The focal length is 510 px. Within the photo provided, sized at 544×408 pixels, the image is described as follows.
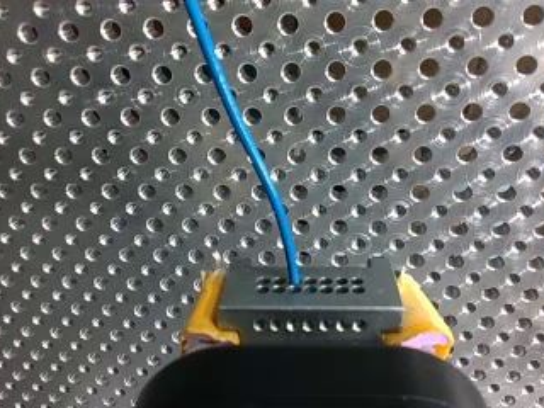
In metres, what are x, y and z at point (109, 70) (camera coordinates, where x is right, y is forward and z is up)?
(-0.075, 0.245, 0.062)

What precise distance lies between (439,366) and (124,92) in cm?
20.9

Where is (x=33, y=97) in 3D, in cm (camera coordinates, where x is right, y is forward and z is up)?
(-11.7, 26.2, 5.2)

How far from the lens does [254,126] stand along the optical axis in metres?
0.246

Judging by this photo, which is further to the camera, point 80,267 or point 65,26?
point 80,267

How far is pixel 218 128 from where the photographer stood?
0.250 meters

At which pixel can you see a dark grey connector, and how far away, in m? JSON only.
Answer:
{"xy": [310, 298], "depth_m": 0.112}

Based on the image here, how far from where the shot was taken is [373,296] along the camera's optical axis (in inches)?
4.40

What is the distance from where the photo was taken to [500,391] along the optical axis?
29.9 cm

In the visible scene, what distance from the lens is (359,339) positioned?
0.112 m

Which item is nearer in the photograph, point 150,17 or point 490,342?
point 150,17

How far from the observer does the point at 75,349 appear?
0.338 metres

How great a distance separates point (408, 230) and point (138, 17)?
0.162m

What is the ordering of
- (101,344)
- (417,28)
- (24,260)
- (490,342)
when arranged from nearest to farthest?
(417,28) < (490,342) < (24,260) < (101,344)

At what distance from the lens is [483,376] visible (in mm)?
297

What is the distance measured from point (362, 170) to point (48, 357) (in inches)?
9.61

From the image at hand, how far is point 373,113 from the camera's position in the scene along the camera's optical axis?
0.236 meters

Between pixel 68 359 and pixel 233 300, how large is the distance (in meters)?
0.277
